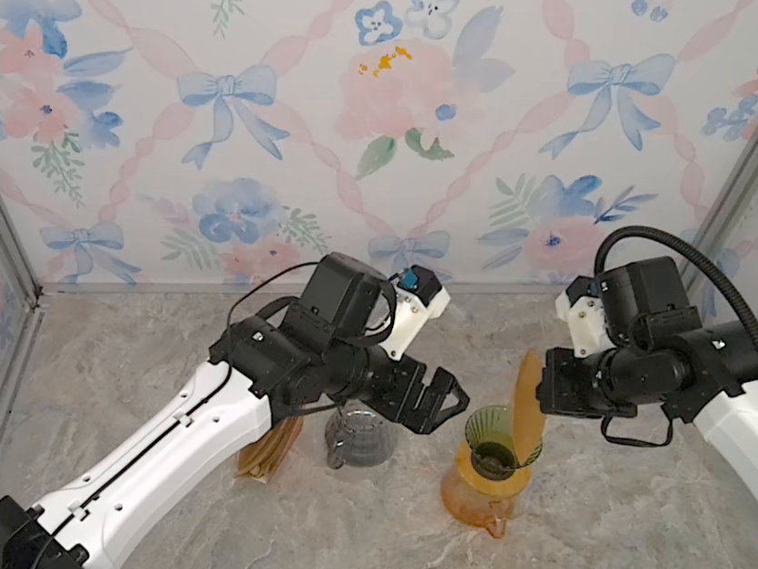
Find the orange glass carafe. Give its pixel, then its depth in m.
(478, 501), 0.882 m
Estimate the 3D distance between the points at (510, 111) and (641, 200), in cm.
29.8
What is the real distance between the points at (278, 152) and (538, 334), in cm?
54.1
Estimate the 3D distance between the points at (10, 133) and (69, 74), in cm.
15.0
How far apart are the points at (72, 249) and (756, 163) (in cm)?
113.6
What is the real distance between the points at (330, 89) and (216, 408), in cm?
66.1
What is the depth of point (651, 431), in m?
1.056
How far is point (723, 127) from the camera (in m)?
1.041
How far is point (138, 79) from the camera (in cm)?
98.3
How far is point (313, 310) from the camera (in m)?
0.589
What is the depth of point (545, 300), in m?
1.246
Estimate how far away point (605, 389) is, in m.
0.651
